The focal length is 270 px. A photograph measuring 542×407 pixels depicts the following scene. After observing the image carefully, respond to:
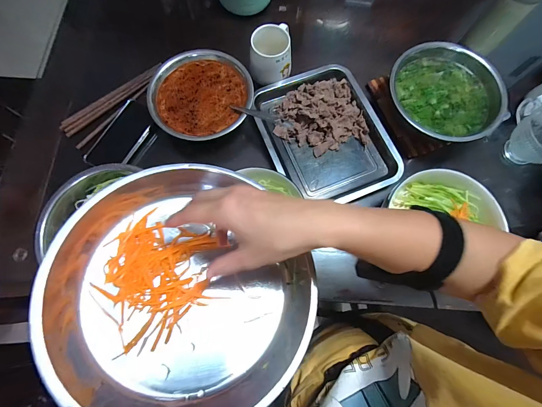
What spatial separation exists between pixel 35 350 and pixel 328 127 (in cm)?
53.2

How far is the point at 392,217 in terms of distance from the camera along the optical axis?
0.25 meters

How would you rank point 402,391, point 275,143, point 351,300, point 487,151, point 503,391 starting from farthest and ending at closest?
point 487,151
point 275,143
point 351,300
point 402,391
point 503,391

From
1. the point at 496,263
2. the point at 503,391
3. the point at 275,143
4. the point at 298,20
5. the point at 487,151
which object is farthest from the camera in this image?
the point at 298,20

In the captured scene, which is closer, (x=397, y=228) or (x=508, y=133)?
(x=397, y=228)

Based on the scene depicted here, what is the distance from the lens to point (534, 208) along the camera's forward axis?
22.61 inches

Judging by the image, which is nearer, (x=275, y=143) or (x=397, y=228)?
(x=397, y=228)

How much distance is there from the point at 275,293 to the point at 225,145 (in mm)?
422

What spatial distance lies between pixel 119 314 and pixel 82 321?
0.111 feet

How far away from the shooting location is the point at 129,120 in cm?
58.6

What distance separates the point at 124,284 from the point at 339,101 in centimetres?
51.6

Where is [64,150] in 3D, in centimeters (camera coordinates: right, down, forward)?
(-43.4, -11.1, 56.8)

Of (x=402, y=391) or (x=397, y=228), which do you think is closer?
(x=397, y=228)

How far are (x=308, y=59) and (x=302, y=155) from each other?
5.117 feet

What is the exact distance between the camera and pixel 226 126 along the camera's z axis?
534mm

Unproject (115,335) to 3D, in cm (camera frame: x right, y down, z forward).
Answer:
(-16.5, 14.0, 28.8)

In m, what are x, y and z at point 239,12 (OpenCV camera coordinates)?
(-0.081, -0.497, 0.706)

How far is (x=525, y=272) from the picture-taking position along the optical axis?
219 millimetres

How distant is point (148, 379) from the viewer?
0.28 meters

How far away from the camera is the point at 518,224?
0.60m

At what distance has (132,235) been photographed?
0.32 m

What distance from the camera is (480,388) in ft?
0.68

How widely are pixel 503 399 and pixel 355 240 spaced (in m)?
0.15
